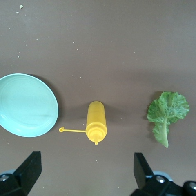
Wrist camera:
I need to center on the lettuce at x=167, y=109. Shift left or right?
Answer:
right
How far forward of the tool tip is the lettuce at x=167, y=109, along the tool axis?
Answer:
29.2 centimeters
